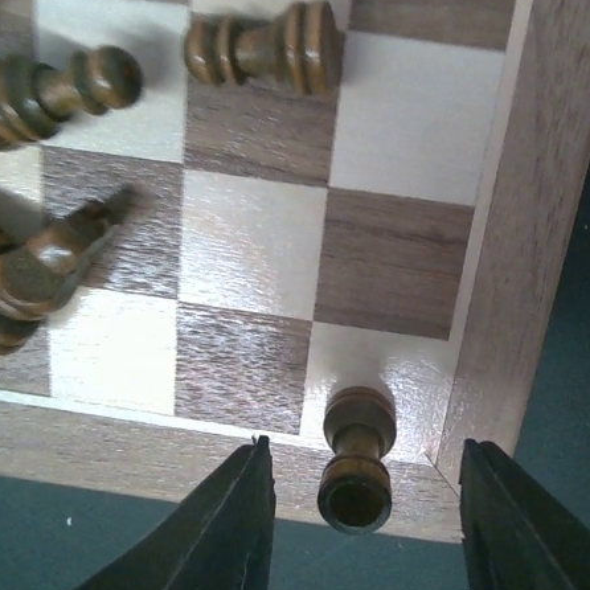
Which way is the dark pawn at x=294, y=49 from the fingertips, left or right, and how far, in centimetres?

Measured left/right from the fingertips, the dark pawn at x=294, y=49 sits 1.3 cm left.

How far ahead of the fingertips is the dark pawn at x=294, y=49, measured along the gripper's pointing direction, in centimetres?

The dark pawn at x=294, y=49 lies ahead of the gripper tips, along the gripper axis, by 2.6 cm.

